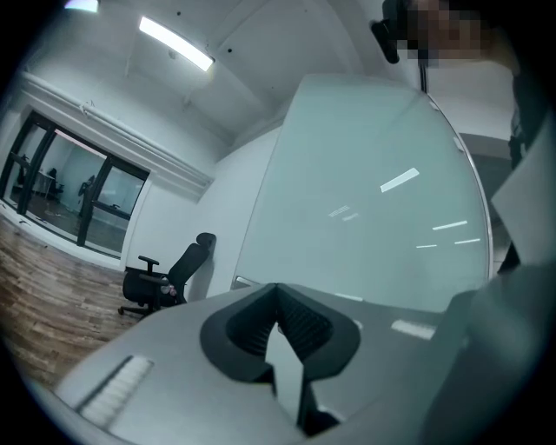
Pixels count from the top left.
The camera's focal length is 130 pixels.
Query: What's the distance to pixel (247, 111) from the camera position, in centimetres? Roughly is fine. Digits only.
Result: 205
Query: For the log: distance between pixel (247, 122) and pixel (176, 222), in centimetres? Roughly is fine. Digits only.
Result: 241
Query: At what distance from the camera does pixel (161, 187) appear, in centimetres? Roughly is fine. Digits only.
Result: 182
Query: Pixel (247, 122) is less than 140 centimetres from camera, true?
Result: No
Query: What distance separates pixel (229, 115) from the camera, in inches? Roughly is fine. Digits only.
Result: 84
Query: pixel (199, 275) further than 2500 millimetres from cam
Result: No
